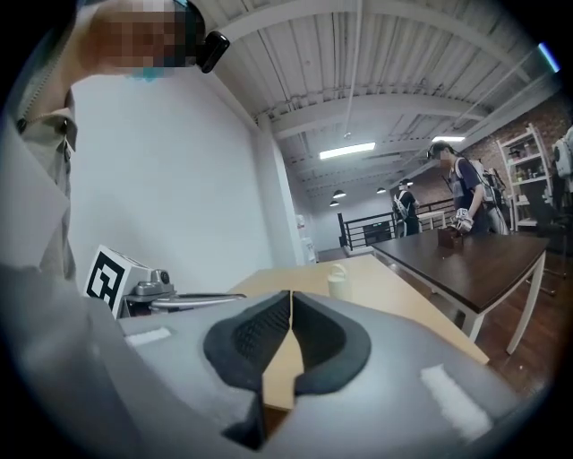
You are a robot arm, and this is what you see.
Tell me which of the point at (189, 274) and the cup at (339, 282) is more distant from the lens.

the point at (189, 274)

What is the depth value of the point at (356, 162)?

approx. 354.7 centimetres

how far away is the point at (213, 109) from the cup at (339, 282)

approx. 150.8 centimetres

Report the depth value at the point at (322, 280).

approx. 73.9 centimetres

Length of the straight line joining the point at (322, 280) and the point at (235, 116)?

approx. 179.5 centimetres

